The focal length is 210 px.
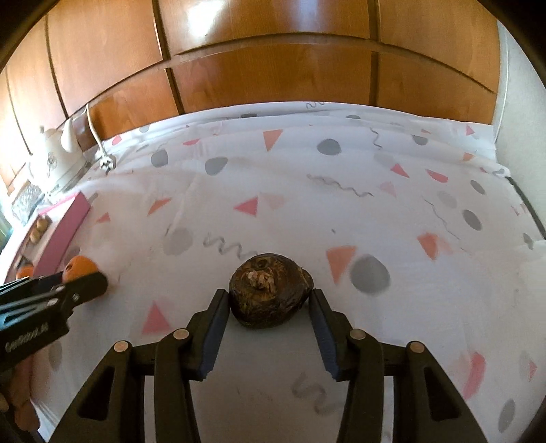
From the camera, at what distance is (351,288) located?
126 millimetres

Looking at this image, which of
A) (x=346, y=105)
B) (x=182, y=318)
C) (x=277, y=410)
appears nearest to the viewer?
(x=277, y=410)

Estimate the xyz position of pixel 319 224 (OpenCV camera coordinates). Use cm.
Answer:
(4.1, -1.0, 16.5)

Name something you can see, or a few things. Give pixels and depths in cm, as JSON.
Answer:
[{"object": "dark brown fruit", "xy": [270, 295], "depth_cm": 10.2}]

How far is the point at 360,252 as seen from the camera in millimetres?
143

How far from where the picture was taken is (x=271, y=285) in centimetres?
10.4

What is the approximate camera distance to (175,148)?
250mm

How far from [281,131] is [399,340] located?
241 millimetres

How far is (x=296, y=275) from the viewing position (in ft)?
0.363

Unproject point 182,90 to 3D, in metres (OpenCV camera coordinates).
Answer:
(-0.172, -0.292, 0.316)

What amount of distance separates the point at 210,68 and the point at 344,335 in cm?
43.3

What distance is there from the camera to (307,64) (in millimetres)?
272

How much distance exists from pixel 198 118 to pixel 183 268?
325mm

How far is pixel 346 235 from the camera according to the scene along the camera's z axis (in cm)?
15.4

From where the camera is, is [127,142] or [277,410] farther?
[127,142]

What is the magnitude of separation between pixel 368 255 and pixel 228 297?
102 mm

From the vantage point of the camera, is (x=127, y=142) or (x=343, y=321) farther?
(x=127, y=142)

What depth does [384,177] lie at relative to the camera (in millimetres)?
199
